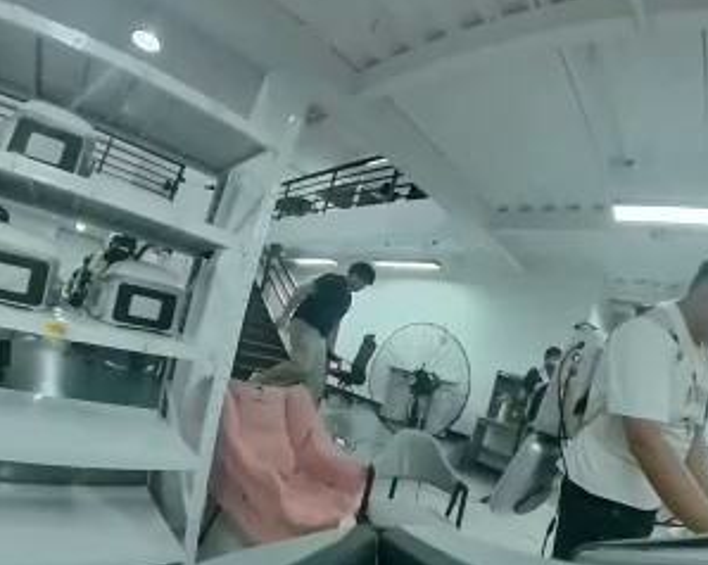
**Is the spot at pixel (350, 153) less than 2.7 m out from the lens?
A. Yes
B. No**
B

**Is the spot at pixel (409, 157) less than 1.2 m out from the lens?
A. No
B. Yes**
A

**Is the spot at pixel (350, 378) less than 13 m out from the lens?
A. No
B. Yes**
B

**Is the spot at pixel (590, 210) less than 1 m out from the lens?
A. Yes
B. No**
B

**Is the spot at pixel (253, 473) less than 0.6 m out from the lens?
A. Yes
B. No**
B

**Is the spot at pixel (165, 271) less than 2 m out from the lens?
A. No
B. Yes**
B

